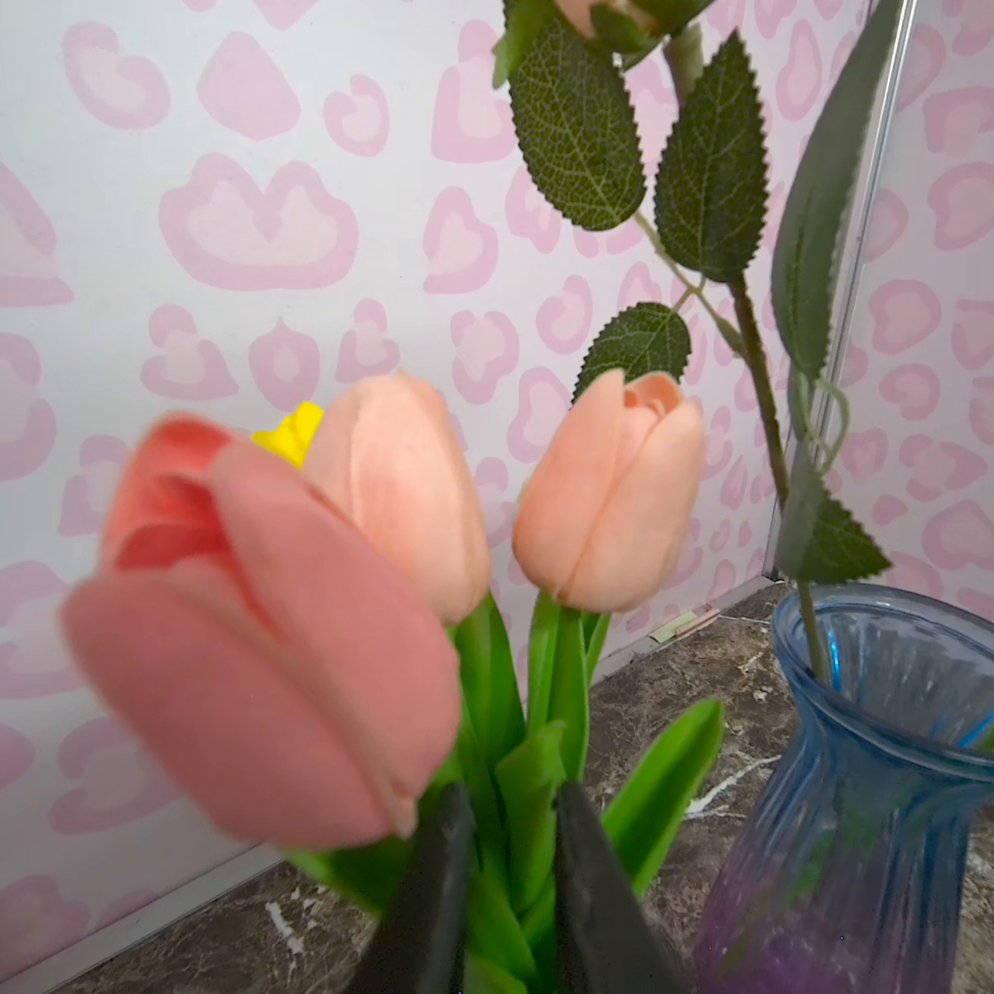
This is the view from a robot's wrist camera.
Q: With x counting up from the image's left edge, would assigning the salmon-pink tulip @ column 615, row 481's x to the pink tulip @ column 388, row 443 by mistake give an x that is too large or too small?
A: too large
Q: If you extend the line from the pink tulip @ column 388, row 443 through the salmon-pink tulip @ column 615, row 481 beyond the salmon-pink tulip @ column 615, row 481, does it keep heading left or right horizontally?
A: right
